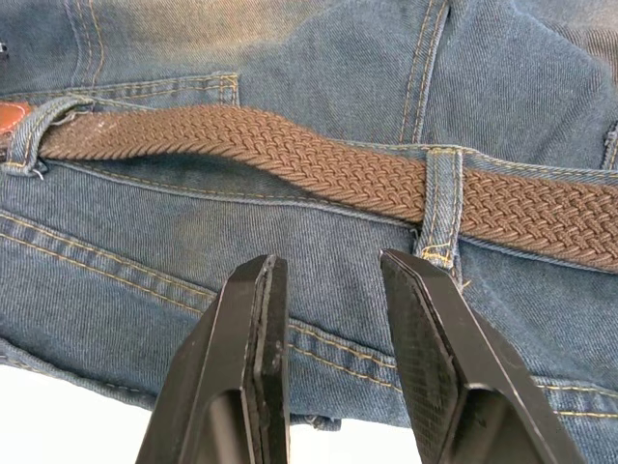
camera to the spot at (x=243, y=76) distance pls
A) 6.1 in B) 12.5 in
A) 6.1 in
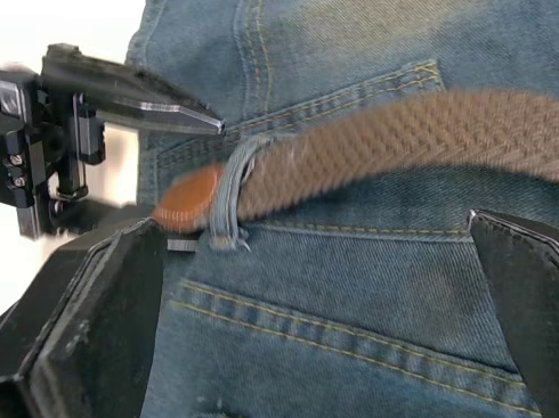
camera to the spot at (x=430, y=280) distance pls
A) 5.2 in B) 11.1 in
A) 5.2 in
